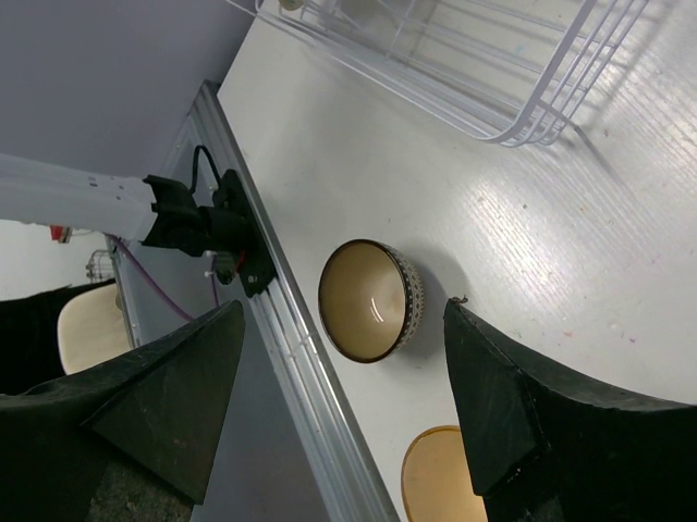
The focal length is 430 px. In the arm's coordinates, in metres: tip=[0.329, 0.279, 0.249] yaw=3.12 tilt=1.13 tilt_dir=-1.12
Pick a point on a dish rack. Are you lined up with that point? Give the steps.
Dish rack: at (504, 70)
Where the gripper would land if it went straight down: (574, 298)
Gap right in the image ≈ -0.047 m
Gap up in the image ≈ 0.190 m
Image right, in the arm's axes = (cos(yaw), sin(yaw)) = (cos(3.12), sin(3.12)) = (-1.000, 0.022)
Image up, in the arm's axes = (-sin(yaw), cos(yaw)) = (-0.022, -1.000)
Move = gap right × image right + gap up × image up = -0.047 × (-1.000, 0.022) + 0.190 × (-0.022, -1.000) = (0.043, -0.191) m
New position = tip + move = (0.329, 0.279) + (0.043, -0.191) = (0.372, 0.088) m
Length of the move = √(0.043² + (-0.191)²) = 0.196 m
Lined up (within 0.02 m)? 0.196 ≥ 0.02, so no
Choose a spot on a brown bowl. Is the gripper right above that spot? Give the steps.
Brown bowl: at (371, 288)
Where the gripper would land if it went straight down: (574, 298)
Gap right in the image ≈ -0.189 m
Gap up in the image ≈ 0.007 m
Image right, in the arm's axes = (cos(yaw), sin(yaw)) = (cos(3.12), sin(3.12)) = (-1.000, 0.022)
Image up, in the arm's axes = (-sin(yaw), cos(yaw)) = (-0.022, -1.000)
Move = gap right × image right + gap up × image up = -0.189 × (-1.000, 0.022) + 0.007 × (-0.022, -1.000) = (0.189, -0.011) m
New position = tip + move = (0.329, 0.279) + (0.189, -0.011) = (0.518, 0.268) m
Length of the move = √(0.189² + (-0.011)²) = 0.189 m
Lined up (within 0.02 m)? 0.189 ≥ 0.02, so no
